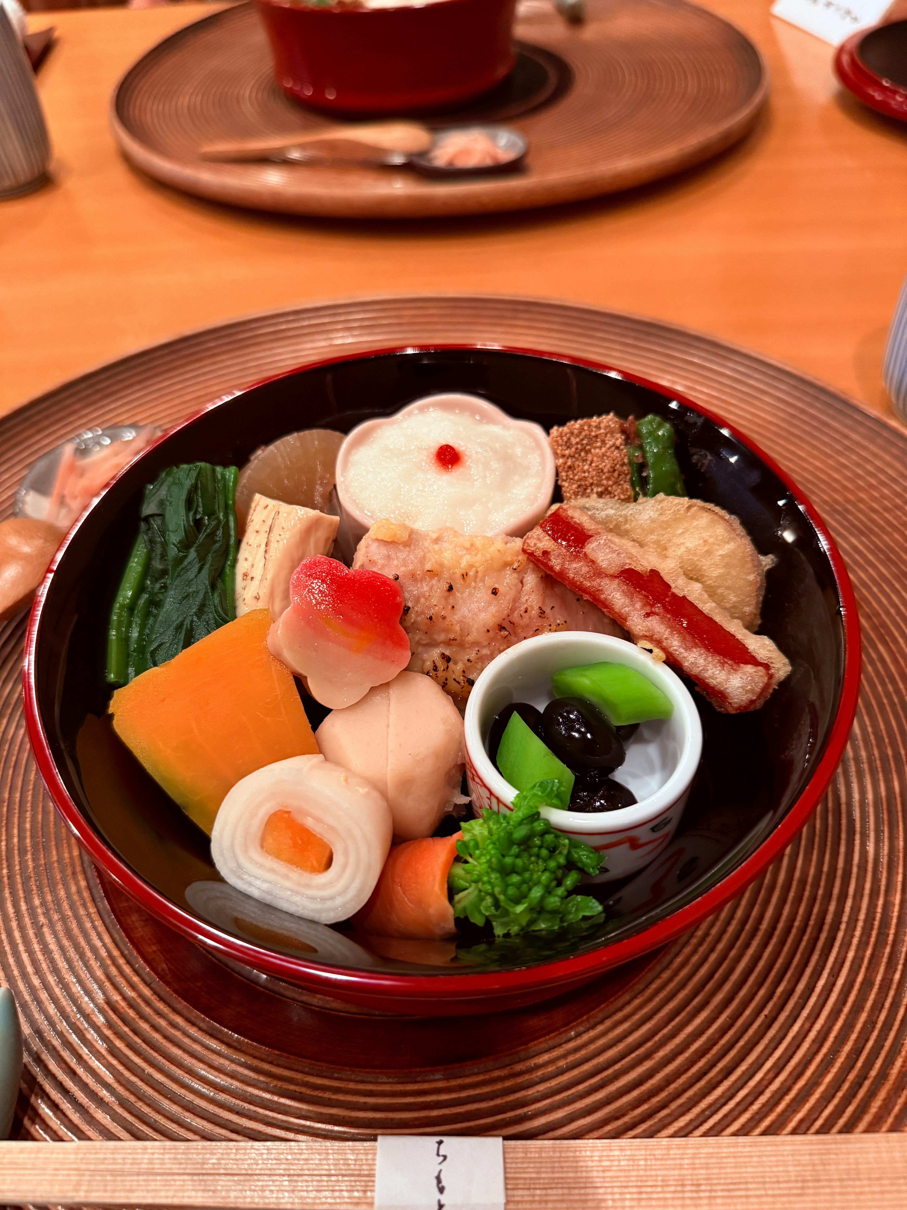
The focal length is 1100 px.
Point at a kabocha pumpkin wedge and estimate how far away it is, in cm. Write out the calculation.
Location: (214, 716)
Endpoints: (149, 770), (280, 663)
Size in pixels = √((280 − 149)² + (770 − 663)²) = 169 px
Real size ≈ 4.0 cm
Distance from the camera = focal length × real size ÷ size in pixels = 1100 × 4.0 ÷ 169 = 26.0 cm
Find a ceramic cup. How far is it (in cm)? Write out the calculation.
Location: (640, 768)
Endpoints: (492, 659), (678, 822)
Size in pixels = √((678 − 492)² + (822 − 659)²) = 247 px
Real size ≈ 5.8 cm
Distance from the camera = focal length × real size ÷ size in pixels = 1100 × 5.8 ÷ 247 = 25.8 cm
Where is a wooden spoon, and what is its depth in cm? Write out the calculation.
Location: (341, 134)
Endpoints: (201, 151), (431, 132)
Size in pixels = √((431 − 201)² + (151 − 132)²) = 231 px
Real size ≈ 10.6 cm
Distance from the camera = focal length × real size ÷ size in pixels = 1100 × 10.6 ÷ 231 = 50.5 cm
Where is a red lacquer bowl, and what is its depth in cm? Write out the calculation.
Location: (726, 783)
Endpoints: (30, 723), (859, 668)
Size in pixels = √((859 − 30)² + (723 − 668)²) = 831 px
Real size ≈ 19.9 cm
Distance from the camera = focal length × real size ÷ size in pixels = 1100 × 19.9 ÷ 831 = 26.3 cm
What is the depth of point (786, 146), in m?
0.543
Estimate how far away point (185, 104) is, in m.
0.566
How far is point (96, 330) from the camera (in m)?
0.440
